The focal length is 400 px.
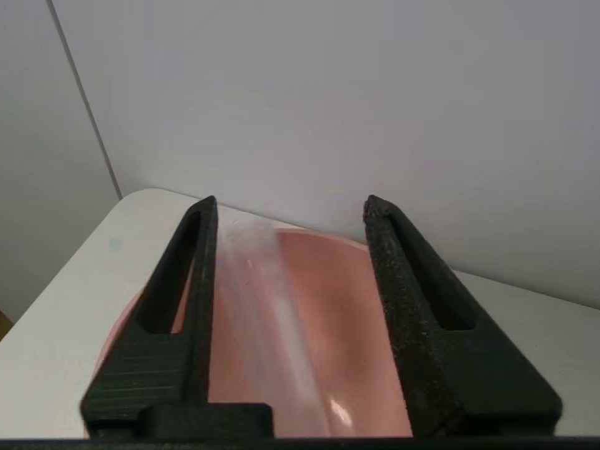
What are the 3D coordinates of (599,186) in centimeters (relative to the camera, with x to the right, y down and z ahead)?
(15.3, -2.0, 22.2)

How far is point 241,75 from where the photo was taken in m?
0.225

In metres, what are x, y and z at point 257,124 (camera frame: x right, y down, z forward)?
(-0.027, -0.062, 0.249)

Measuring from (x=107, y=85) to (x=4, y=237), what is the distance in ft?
1.168

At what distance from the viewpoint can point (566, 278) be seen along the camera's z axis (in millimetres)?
274

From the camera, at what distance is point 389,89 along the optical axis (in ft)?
0.692

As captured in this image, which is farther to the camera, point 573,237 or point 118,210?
point 118,210

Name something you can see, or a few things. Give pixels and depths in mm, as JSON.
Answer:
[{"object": "bowl", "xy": [345, 312], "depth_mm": 218}]

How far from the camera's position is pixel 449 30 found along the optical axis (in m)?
0.184

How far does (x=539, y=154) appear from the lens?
0.217m

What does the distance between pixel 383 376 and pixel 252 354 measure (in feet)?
0.222

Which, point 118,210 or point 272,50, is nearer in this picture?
point 272,50

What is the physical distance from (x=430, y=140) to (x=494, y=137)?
30mm

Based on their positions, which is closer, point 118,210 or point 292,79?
point 292,79

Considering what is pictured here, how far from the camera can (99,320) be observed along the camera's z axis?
25.0cm

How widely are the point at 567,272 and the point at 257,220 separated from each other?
0.207 m

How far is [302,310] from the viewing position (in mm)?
223

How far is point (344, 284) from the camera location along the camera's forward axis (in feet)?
0.705
